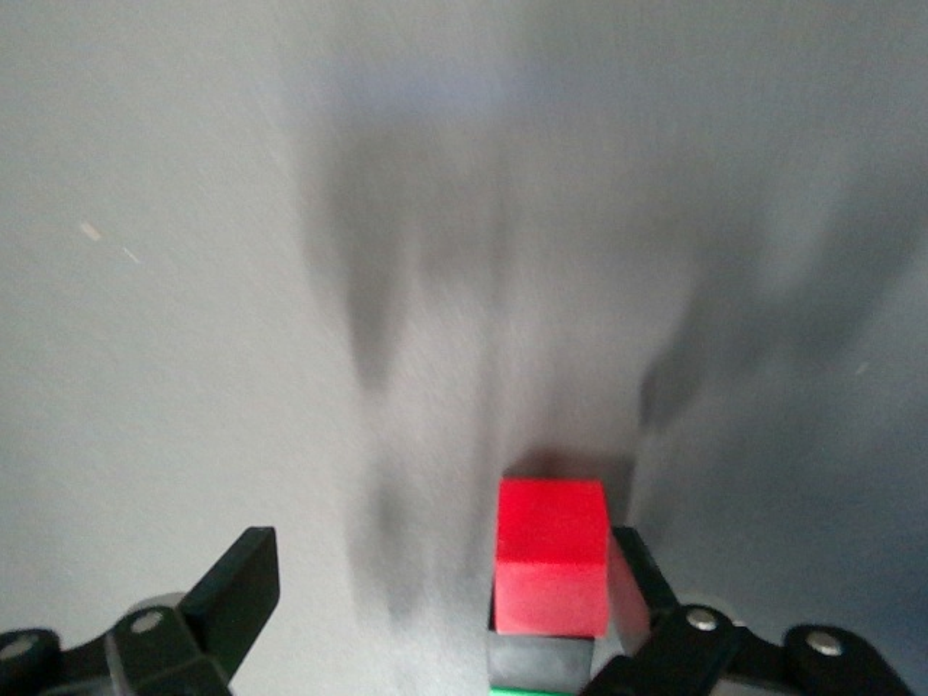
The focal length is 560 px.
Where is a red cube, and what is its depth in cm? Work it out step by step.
Pixel: (553, 522)
Edge pixels: (551, 480), (551, 634)
Span in pixels = 634 − 480 = 154 px
Physical span ≈ 4.4 cm
Distance from the camera = focal length × physical span ÷ span in pixels = 560 × 4.4 ÷ 154 = 16.0 cm
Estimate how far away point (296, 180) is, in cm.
15.1
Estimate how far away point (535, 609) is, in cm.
15.9
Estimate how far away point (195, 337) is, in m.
0.178
